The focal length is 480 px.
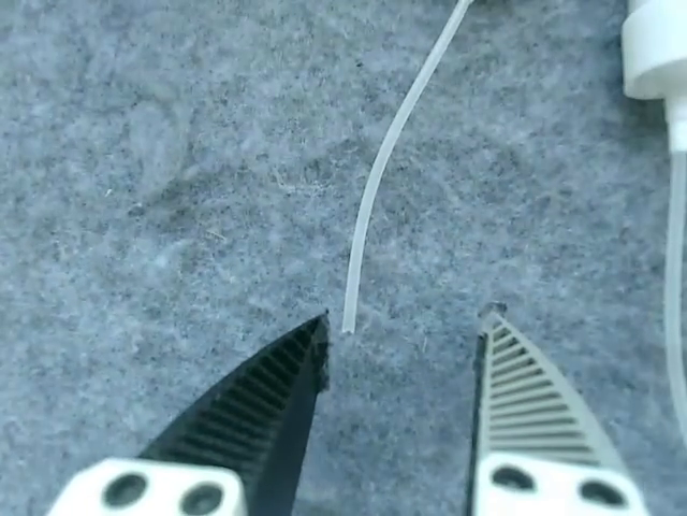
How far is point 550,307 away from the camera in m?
0.16

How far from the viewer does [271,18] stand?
17.1 cm

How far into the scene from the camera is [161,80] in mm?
177

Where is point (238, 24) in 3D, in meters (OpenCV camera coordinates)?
(-0.037, -0.082, 0.172)

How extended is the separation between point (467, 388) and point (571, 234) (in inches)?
2.44

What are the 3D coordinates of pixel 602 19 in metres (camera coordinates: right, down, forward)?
(0.089, -0.080, 0.165)

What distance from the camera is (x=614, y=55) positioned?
0.542 feet

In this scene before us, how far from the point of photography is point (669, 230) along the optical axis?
0.518 feet

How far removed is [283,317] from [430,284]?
52 millimetres

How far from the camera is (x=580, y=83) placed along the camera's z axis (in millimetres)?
165

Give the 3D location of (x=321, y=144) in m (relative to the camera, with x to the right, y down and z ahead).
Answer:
(-0.008, -0.039, 0.170)

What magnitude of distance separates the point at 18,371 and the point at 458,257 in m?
0.16

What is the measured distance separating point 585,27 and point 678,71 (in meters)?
0.04

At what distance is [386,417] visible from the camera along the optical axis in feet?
0.54

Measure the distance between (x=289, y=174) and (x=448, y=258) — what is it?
0.205ft

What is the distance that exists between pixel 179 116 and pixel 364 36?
0.233 ft

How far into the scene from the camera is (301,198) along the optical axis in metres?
0.17

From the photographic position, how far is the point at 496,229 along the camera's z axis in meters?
0.17
